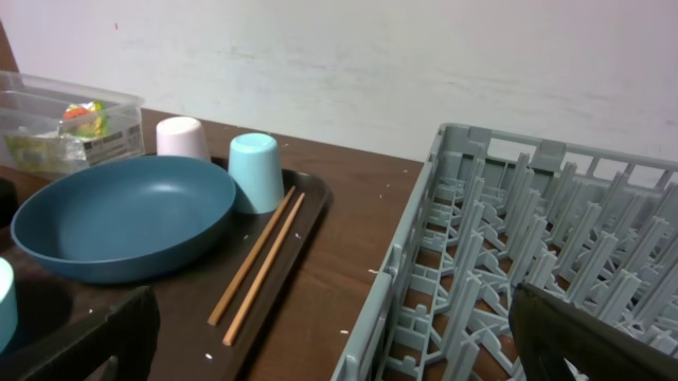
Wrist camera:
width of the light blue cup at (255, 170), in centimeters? roughly 6.1 centimeters
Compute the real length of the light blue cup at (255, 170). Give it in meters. roughly 0.100 meters
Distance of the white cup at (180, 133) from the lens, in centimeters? roughly 43.9 centimeters
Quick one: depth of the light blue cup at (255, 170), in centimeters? roughly 40.8 centimeters
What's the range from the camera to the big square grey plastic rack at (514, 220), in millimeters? roughly 401 millimeters
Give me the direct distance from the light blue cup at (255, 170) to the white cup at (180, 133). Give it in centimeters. roughly 11.9 centimeters
